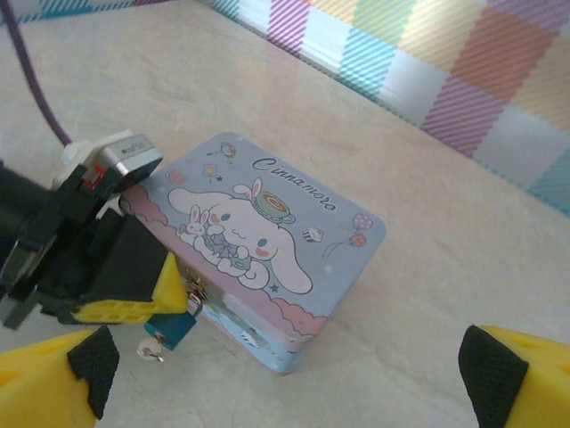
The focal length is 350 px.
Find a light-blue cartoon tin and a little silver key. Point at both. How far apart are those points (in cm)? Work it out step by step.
Light-blue cartoon tin: pixel (268, 223), depth ≈ 26.3 cm
Little silver key: pixel (149, 350), depth ≈ 21.4 cm
Difference across the image ≈ 10.6 cm
Depth difference = 26.3 - 21.4 = 4.9 cm
Distance = √(difference across the image² + depth difference²) = √(10.6² + 4.9²) = 11.7 cm
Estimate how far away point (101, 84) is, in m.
0.481
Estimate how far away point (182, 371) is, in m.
0.256
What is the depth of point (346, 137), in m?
0.484
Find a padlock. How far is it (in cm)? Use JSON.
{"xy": [170, 326], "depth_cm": 22.3}
